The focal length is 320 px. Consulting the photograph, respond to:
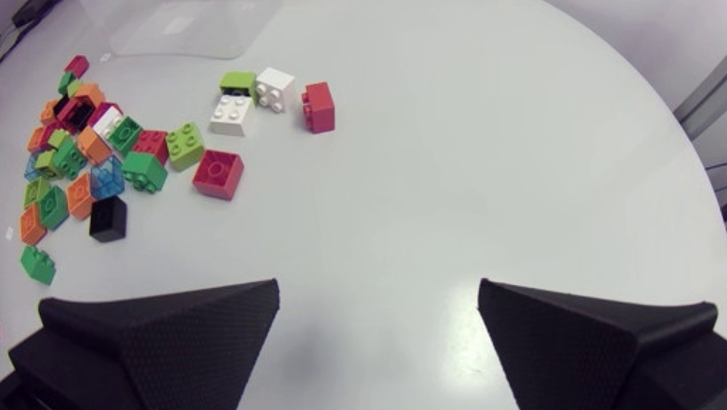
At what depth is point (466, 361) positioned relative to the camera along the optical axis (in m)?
0.206

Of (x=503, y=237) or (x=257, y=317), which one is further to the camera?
(x=503, y=237)

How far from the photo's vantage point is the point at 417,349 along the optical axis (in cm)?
20.9

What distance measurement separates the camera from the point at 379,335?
21.2cm

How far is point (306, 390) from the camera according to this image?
0.192m

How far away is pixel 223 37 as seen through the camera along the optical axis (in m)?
0.285

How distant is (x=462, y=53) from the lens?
13.52 inches

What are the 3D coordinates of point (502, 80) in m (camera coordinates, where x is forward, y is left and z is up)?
(0.330, -0.159, 0.146)

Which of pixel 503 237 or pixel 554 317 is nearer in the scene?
pixel 554 317

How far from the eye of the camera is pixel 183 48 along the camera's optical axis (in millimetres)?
308

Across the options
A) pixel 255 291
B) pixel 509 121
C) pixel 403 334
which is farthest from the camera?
pixel 509 121

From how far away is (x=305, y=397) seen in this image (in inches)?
7.48

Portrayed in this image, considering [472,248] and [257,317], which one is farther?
[472,248]

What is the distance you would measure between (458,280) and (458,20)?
34.7cm

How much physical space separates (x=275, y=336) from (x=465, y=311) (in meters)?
0.138

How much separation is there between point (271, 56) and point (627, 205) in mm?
432

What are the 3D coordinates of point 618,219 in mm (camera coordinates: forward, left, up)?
(264, -269, -15)

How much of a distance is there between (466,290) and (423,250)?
0.046 meters

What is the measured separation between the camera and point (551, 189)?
0.271 m

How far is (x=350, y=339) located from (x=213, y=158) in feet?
0.582

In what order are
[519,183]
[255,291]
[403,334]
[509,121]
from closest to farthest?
[255,291] → [403,334] → [519,183] → [509,121]

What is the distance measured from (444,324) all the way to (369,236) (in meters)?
0.086

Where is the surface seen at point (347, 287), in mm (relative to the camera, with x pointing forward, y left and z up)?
(225, 11, -59)
